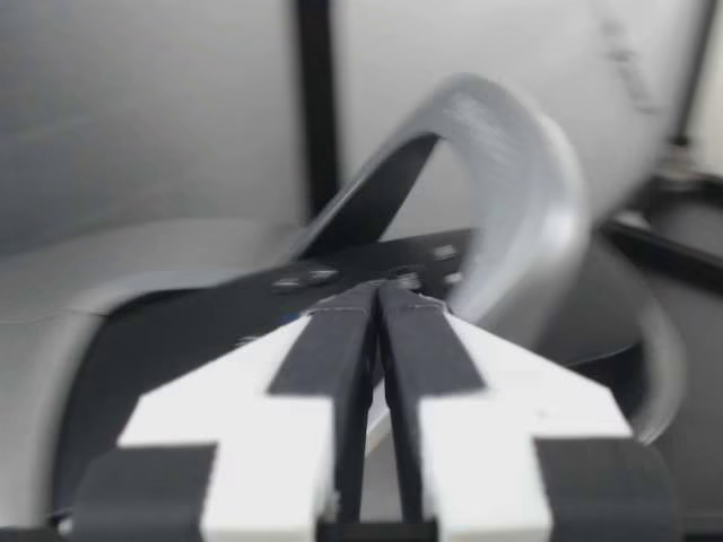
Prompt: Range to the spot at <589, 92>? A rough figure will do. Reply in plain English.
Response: The distance from the camera to the spot at <589, 92> is 62 cm.

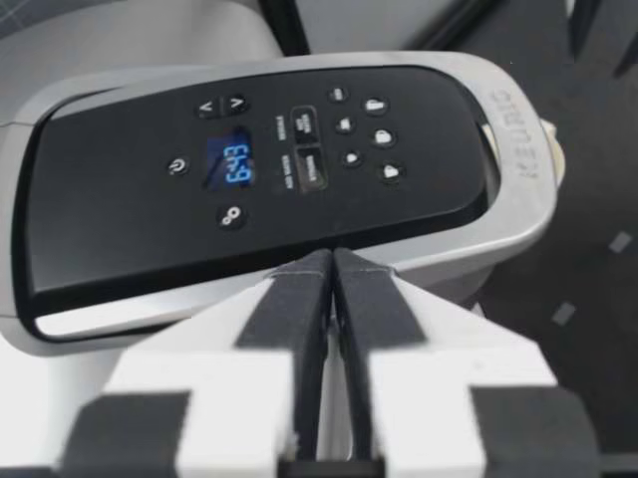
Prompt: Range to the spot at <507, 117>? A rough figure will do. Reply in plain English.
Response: The distance from the camera to the spot at <507, 117> is 25 cm.

